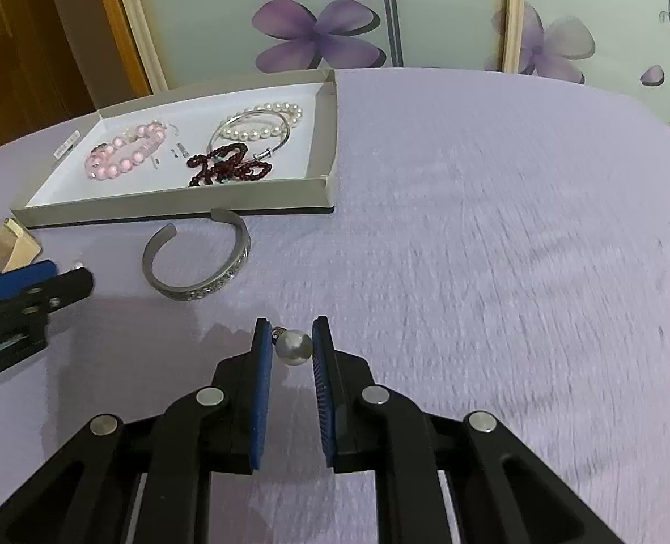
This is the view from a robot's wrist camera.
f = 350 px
Prompt: Depth reading at the pearl earring at pixel x=293, y=346?
Response: 12.2 cm

Prompt: Depth reading at the purple tablecloth at pixel x=491, y=270?
Response: 17.9 cm

Prompt: Depth reading at the point at x=166, y=161?
Response: 26.9 cm

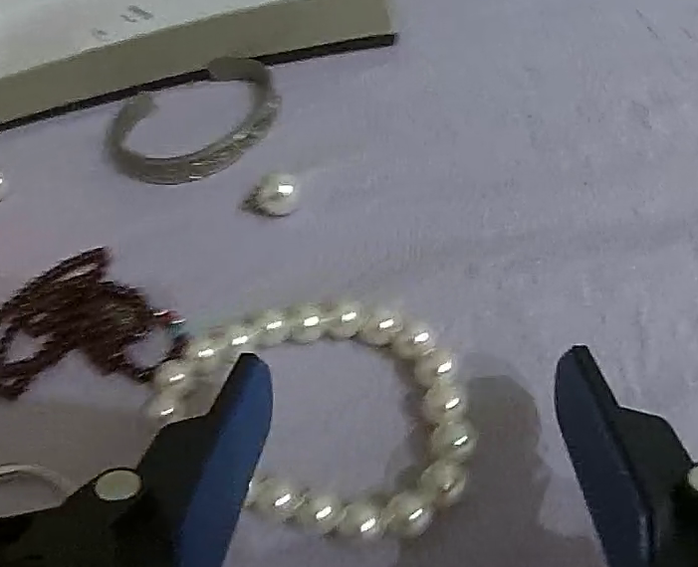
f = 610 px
Prompt: Depth reading at the pearl stud at pixel x=274, y=196?
Response: 18.1 cm

Prompt: Depth reading at the grey cuff at pixel x=199, y=130?
Response: 22.3 cm

Prompt: Depth reading at the point at x=685, y=53?
Response: 20.3 cm

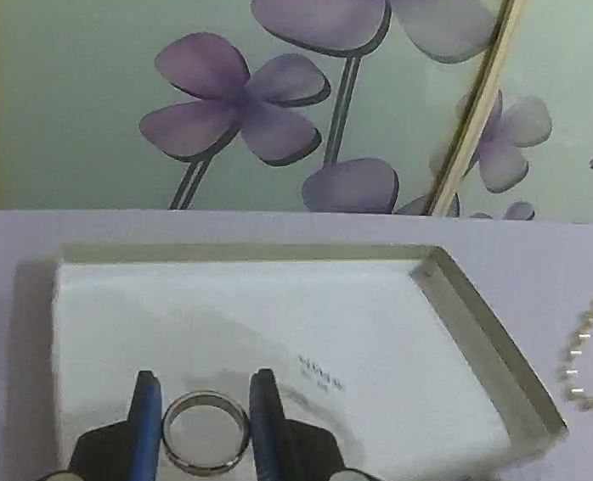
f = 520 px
Prompt: Depth reading at the white tray at pixel x=378, y=318?
Response: 36.8 cm

Prompt: Depth reading at the point at x=549, y=388?
Response: 36.0 cm

Prompt: Depth reading at the point at x=376, y=418?
Response: 29.5 cm

